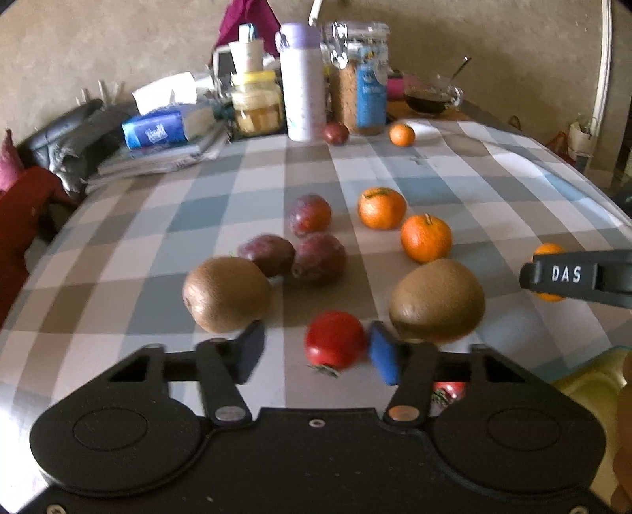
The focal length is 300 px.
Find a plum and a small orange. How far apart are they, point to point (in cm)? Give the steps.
Plum: pixel (321, 256), depth ≈ 20.0 cm
Small orange: pixel (380, 206), depth ≈ 24.3 cm
Gap in the image plane ≈ 6.6 cm
Depth gap = 24.3 − 20.0 = 4.3 cm
Straight-line distance = √(gap in the image plane² + depth gap²) = √(6.6² + 4.3²) = 7.9 cm
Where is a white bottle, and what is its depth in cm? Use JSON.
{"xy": [297, 40], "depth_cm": 33.8}
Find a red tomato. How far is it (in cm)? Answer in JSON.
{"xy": [336, 341], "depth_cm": 14.2}
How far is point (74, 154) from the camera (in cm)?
48.1
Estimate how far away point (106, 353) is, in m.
0.174
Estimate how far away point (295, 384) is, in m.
0.160
